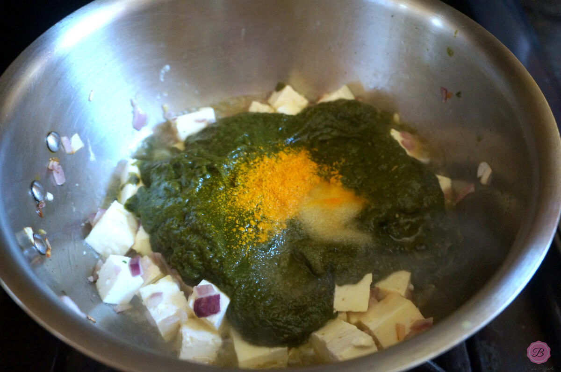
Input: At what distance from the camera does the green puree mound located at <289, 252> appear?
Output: Close to 25.8 cm.
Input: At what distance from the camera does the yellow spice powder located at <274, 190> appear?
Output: Close to 26.8 cm.
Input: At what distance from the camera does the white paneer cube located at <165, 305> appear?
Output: Close to 24.6 cm.
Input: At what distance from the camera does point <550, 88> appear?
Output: Close to 25.9 cm.
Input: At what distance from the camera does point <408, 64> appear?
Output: Close to 29.2 cm.
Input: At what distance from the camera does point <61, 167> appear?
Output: Close to 26.3 cm.
